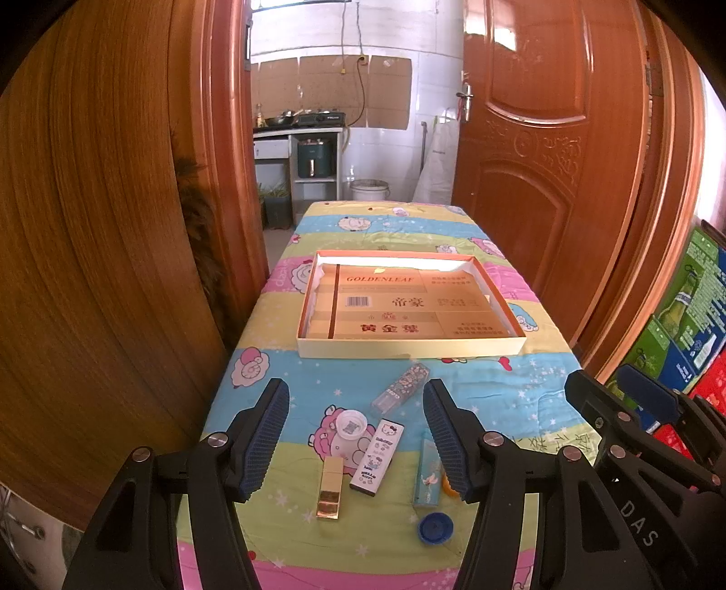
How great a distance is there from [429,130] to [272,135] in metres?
1.257

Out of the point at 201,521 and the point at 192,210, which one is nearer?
the point at 201,521

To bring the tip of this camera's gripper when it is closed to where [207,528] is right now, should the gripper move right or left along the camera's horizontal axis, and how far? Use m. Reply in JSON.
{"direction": "left", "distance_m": 0.033}

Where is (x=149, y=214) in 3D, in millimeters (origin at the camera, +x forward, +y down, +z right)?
(185, -84, -184)

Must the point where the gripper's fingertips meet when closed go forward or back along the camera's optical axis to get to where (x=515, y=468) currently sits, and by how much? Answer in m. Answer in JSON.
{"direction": "back", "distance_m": 0.072}

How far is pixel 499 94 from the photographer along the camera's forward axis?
2.255ft

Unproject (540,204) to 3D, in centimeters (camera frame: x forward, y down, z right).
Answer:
(69.0, -33.1, 57.0)

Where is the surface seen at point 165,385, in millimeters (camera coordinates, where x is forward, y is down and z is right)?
(220, 74, -189)

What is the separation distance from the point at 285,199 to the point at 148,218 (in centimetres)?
187.1

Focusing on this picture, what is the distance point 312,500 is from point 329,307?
0.268 m

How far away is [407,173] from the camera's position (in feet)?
7.013

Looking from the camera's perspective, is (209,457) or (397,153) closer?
(209,457)

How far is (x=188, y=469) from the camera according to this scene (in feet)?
0.189

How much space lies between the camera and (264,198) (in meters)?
1.861

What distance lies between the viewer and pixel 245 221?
1.285ft

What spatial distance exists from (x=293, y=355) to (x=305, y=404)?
0.074 m

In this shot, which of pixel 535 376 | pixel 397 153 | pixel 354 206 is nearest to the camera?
pixel 535 376

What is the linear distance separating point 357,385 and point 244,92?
427mm

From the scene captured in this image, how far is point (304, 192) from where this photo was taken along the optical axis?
1.934 meters

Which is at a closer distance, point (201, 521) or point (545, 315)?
point (201, 521)

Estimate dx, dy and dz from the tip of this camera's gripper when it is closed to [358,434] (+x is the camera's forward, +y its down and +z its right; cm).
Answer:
(12.6, 8.7, 0.1)

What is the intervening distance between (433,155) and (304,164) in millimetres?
895

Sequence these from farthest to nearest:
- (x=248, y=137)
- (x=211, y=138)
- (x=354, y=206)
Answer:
(x=354, y=206), (x=248, y=137), (x=211, y=138)

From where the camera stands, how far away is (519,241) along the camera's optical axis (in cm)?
83.4

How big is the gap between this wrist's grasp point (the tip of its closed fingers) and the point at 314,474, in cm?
15.6

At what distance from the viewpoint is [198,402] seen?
278mm

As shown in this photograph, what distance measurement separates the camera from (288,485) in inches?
8.38
